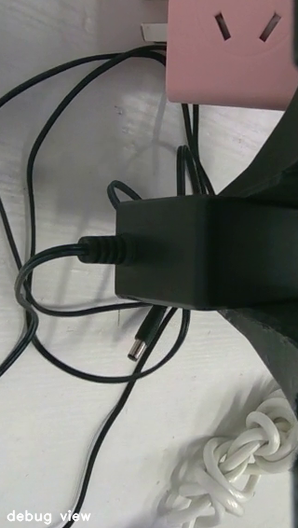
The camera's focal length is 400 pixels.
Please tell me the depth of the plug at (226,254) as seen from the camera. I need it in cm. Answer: Roughly 11.1 centimetres from the viewpoint.
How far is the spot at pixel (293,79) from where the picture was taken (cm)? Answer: 11.4 centimetres.
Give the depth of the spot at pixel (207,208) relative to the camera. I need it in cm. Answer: It's roughly 10.8 centimetres from the lens.
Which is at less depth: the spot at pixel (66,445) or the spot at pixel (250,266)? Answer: That's the spot at pixel (250,266).
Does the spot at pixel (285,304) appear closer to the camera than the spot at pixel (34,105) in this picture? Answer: yep
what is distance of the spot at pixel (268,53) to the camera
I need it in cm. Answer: Somewhere near 11.4 centimetres.
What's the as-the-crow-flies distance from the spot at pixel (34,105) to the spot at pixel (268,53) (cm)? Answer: Estimated: 8.6 centimetres.
